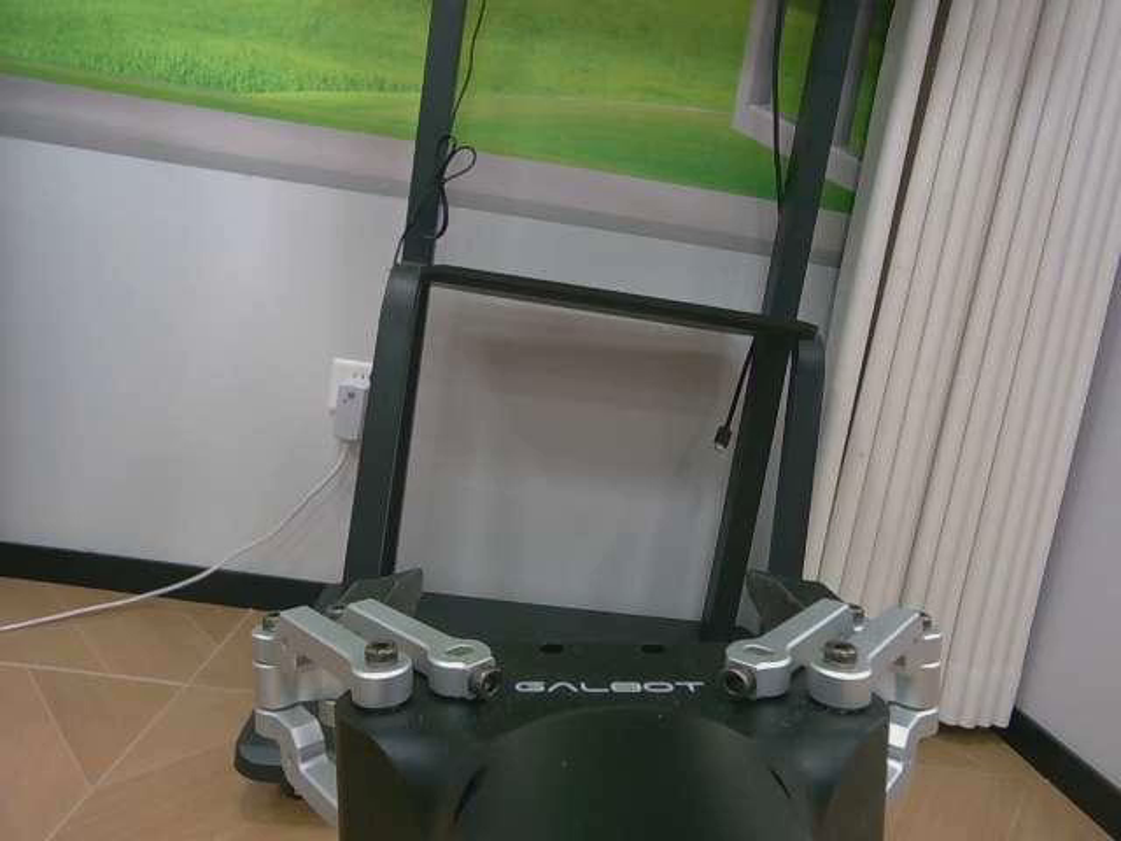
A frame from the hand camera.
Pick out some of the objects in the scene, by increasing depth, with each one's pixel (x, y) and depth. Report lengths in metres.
1. black cable: [449, 148]; 0.902 m
2. white vertical blind: [881, 223]; 0.940 m
3. black metal stand: [783, 346]; 0.973 m
4. white vertical blind: [953, 456]; 0.984 m
5. white power adapter: [352, 395]; 1.046 m
6. white wall socket: [342, 370]; 1.067 m

